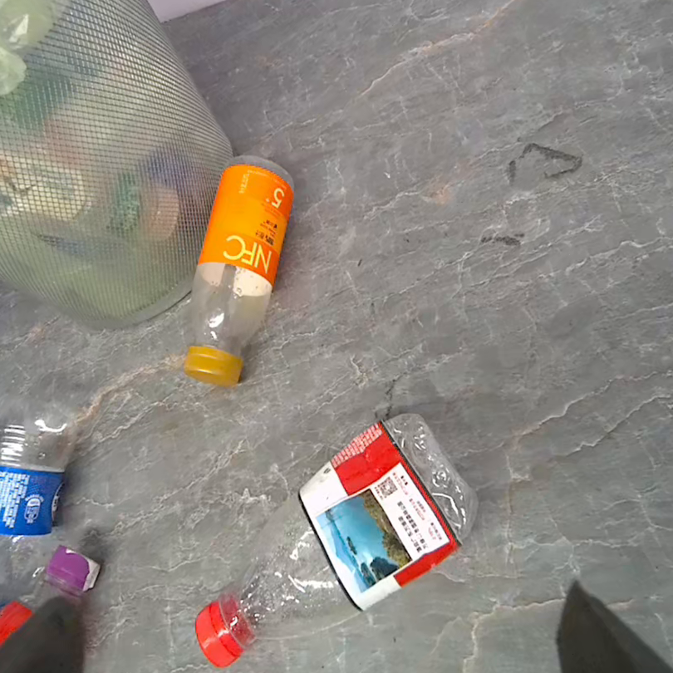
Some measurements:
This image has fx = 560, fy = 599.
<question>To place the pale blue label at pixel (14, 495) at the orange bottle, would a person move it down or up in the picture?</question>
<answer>Up.</answer>
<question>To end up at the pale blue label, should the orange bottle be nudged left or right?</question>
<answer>Left.</answer>
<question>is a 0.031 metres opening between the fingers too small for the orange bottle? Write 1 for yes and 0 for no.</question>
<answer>1</answer>
